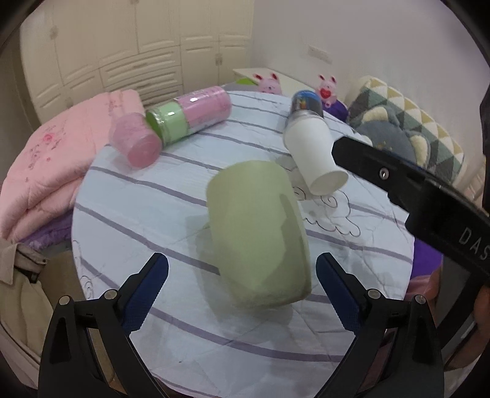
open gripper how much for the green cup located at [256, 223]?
6.7 cm
